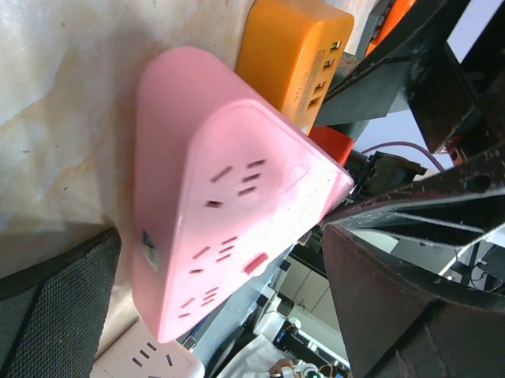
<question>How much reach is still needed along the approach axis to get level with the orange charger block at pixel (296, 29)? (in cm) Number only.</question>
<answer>5.9</answer>
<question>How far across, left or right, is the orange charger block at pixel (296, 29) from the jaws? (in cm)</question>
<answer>right 3.1</answer>
